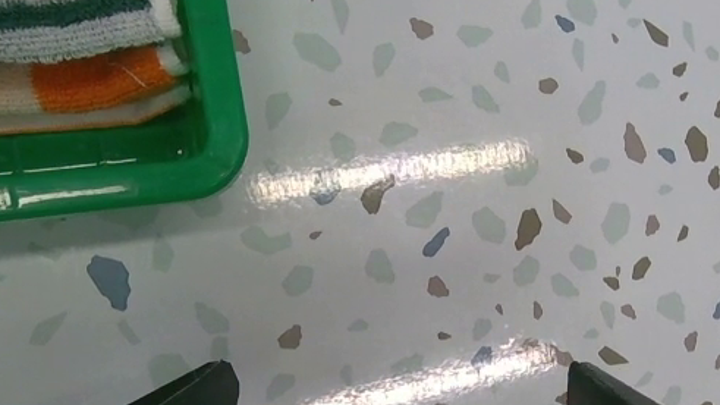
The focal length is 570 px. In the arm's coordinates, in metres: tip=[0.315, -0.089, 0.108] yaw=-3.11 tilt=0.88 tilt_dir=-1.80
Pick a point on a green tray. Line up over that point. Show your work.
Green tray: pixel (93, 175)
Going straight down, the gripper lands at: (338, 336)
Offset right in the image: about -0.077 m
Offset up in the image: about 0.052 m
Image right, in the arm's axes = (cos(yaw), sin(yaw)) = (cos(-3.11), sin(-3.11)) = (-1.000, -0.032)
Image up, in the arm's axes = (-sin(yaw), cos(yaw)) = (0.032, -1.000)
Move = offset right * image right + offset up * image up = -0.077 * (-1.000, -0.032) + 0.052 * (0.032, -1.000) = (0.079, -0.050) m
Target = tip + move = (0.315, -0.089) + (0.079, -0.050) = (0.394, -0.139) m
Distance to move = sqrt(0.079^2 + (-0.050)^2) = 0.093 m
Lined up before the move (within 0.02 m)? 0.093 >= 0.02, so no
